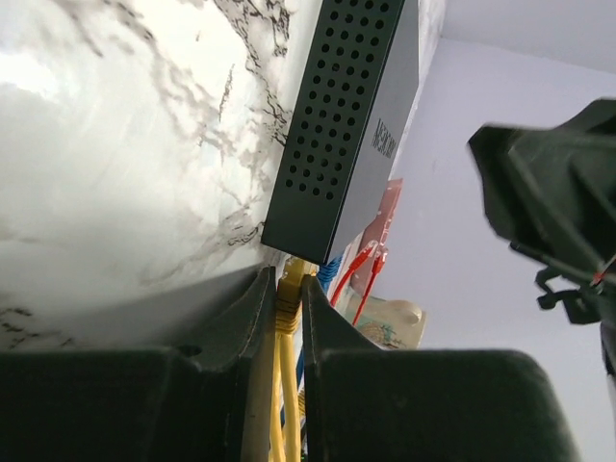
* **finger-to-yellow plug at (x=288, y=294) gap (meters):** 0.01
